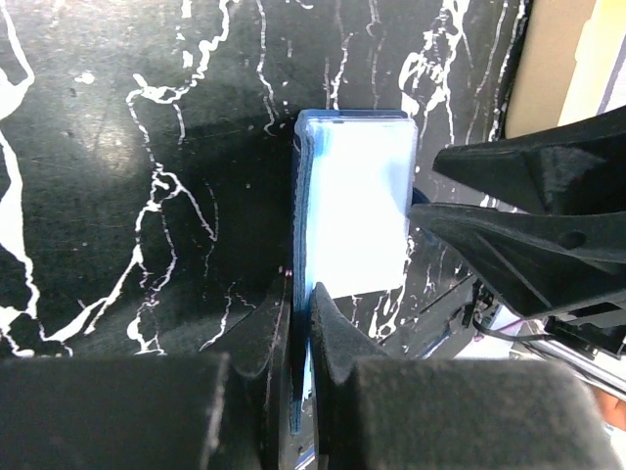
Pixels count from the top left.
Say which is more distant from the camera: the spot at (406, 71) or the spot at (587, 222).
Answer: spot at (406, 71)
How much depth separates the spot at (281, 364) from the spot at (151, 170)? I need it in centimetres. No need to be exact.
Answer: 6
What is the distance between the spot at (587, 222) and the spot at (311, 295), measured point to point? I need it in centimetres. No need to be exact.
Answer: 10
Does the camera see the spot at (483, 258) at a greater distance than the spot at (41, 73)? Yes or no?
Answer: Yes
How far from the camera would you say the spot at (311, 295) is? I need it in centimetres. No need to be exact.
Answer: 12
